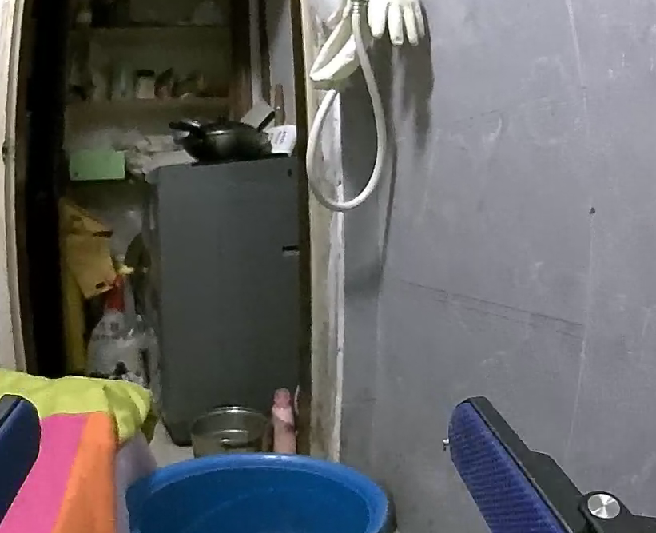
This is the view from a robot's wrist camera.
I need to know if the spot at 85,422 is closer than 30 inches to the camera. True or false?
true

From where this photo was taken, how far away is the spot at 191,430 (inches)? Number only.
53.2

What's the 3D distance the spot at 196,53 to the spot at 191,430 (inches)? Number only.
66.9

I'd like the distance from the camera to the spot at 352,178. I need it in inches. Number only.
42.0

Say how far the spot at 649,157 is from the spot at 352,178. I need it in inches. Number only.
27.3

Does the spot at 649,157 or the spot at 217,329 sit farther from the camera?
spot at 217,329

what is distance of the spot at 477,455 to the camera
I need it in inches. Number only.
4.1

